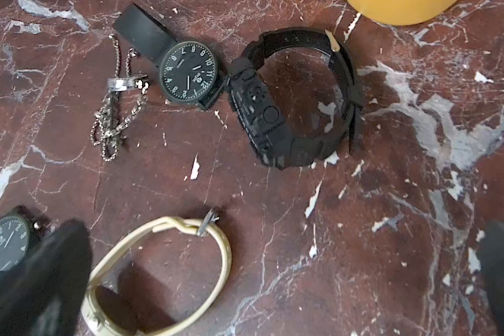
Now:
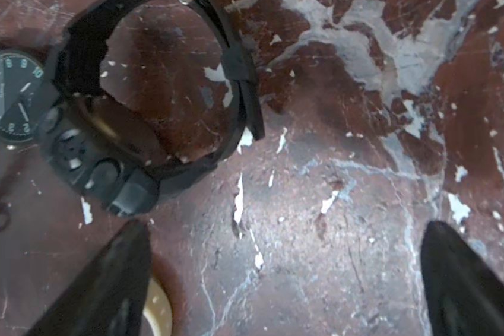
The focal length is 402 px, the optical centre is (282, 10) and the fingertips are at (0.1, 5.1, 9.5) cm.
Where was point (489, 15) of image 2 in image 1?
out of view
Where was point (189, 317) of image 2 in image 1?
[242, 279]
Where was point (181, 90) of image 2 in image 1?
[298, 110]
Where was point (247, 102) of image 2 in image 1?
[357, 123]
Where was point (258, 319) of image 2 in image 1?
[297, 299]
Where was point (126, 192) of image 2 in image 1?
[278, 130]
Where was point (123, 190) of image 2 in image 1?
[277, 129]
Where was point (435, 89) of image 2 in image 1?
[475, 171]
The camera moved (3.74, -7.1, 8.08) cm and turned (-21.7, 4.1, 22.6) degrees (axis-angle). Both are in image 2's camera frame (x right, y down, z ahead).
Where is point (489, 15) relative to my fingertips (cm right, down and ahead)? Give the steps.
In image 1: out of view, so can't triangulate
Estimated depth: about 13.9 cm
Right of the camera = (x - centre x) * depth / focal length = (489 - 282) * 13.9 / 402 = 7.2 cm
Down from the camera = (y - centre y) * depth / focal length = (15 - 10) * 13.9 / 402 = 0.2 cm
Offset = (right, down, depth) - fingertips = (7.2, 0.2, 13.9) - (0.1, 5.1, 9.5) = (7.1, -4.9, 4.4) cm
Would closing now pinch that exact spot? no
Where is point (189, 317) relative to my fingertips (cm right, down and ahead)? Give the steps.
In image 1: (242, 279)
Lens distortion: small
Corrected for the turn = (242, 279) rotated by (21.7, -4.1, -22.6) degrees = (285, 100)
Shift in y = 100 - 317 = -217 px
Pixels from centre = 100 - 10 = 90 px
Depth = (focal length * move down - pixels from centre * move ahead) / shift = (402 * (-7.1) - 90 * 8.08) / (-217) = (-2854.2 - 727.2) / (-217) = -3581.4 / (-217) = 16.5 cm
Right of the camera: about -3.8 cm
Down from the camera: about 11.8 cm
Offset = (right, down, depth) - fingertips = (-3.8, 11.8, 16.5) - (0.1, 5.1, 9.5) = (-3.9, 6.7, 7.0) cm
Would closing now pinch that exact spot? no
